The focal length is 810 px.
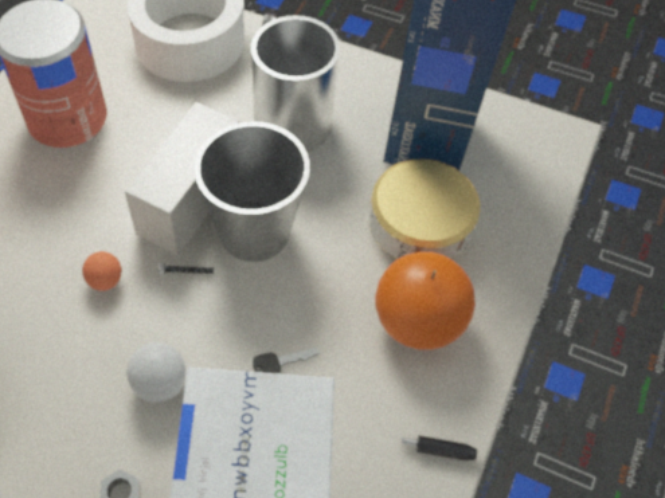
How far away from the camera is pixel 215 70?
745 millimetres

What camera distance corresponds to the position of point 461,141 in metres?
0.664

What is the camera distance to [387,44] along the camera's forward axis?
207.9 cm

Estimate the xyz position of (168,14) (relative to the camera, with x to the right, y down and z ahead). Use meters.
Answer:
(-0.161, -0.231, 0.782)

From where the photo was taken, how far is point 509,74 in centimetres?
204.6

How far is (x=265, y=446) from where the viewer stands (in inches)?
14.95

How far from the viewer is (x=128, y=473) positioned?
1.762 feet

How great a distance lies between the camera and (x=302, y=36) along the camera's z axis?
678 mm

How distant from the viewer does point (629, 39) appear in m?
2.131

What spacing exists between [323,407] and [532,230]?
34.5 centimetres

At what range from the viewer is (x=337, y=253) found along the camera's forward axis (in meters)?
0.657

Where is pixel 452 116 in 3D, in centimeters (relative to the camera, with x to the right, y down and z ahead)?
(9.2, -10.3, 64.2)

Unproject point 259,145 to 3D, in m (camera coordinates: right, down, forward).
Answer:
(-0.056, -0.080, 0.623)
